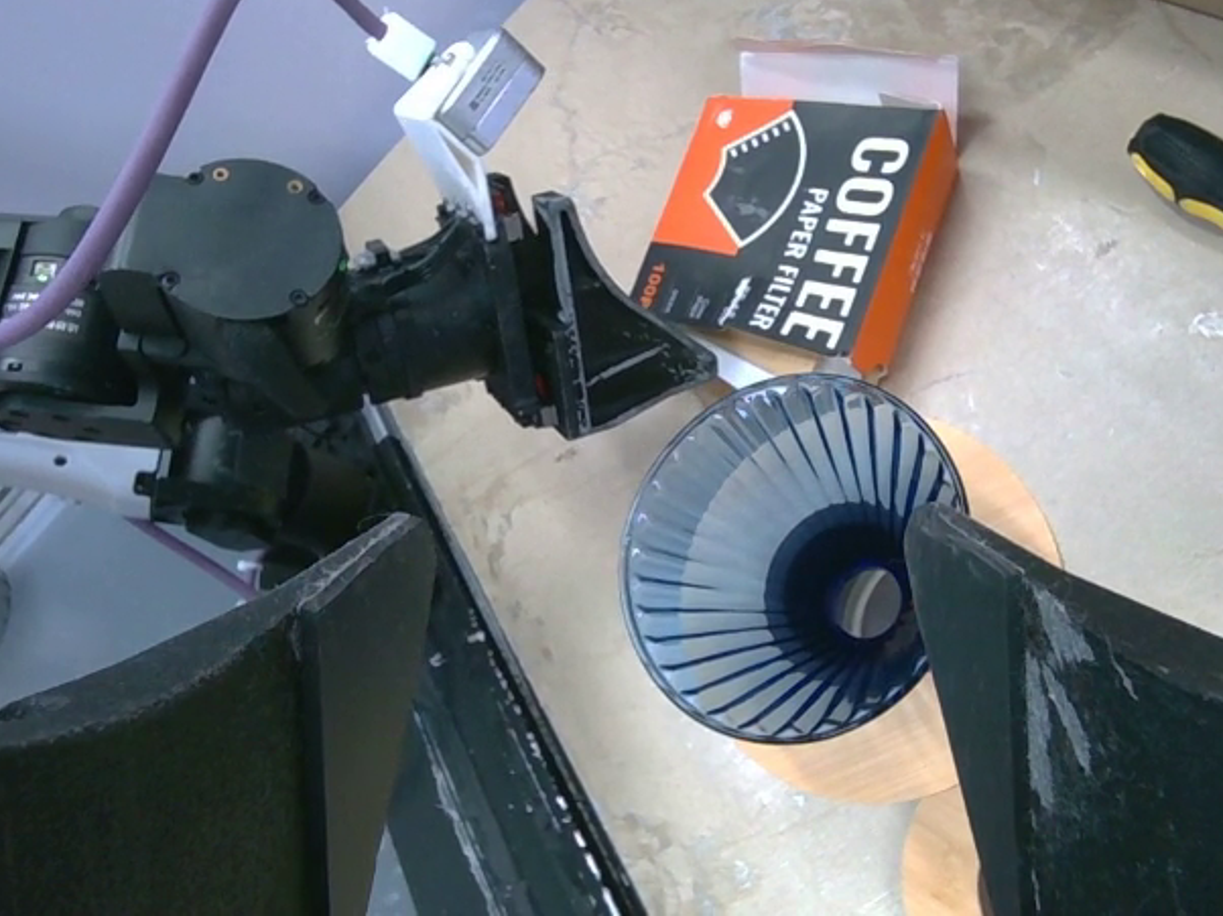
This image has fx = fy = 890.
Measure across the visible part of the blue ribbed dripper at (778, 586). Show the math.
Actual size ≈ 9.7 cm
Endpoints: (739, 738), (833, 374)
Size in the image = √((833 - 739)² + (738 - 374)²) = 376 px
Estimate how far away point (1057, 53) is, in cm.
44.7
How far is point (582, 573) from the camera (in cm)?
49.8
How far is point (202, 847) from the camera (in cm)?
7.7
